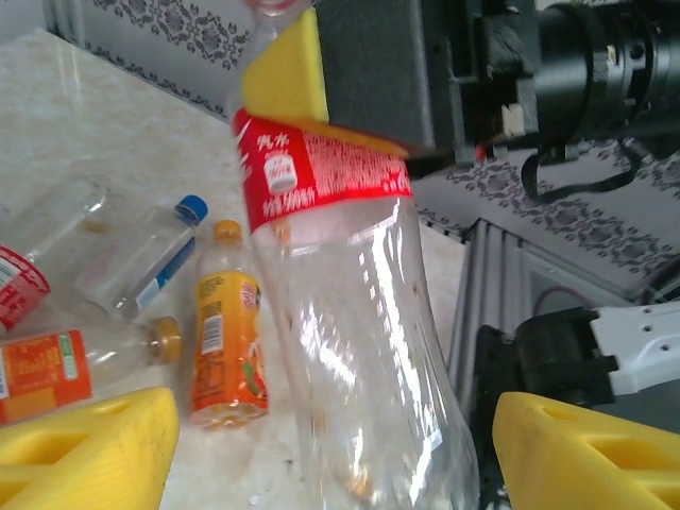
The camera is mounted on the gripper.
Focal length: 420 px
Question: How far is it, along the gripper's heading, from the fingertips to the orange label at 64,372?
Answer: Moving straight along its axis, the tool tip reaches the level of the orange label at 64,372 after 15.9 cm.

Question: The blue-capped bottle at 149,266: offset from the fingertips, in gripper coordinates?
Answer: Using the gripper's own axes, the move from the fingertips to the blue-capped bottle at 149,266 is 17.2 cm left, 10.3 cm down and 27.1 cm forward.

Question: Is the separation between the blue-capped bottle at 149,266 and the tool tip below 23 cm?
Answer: no

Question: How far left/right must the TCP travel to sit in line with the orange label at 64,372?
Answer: The lateral move that lines the hand up with the orange label at 64,372 is 19.4 cm left.

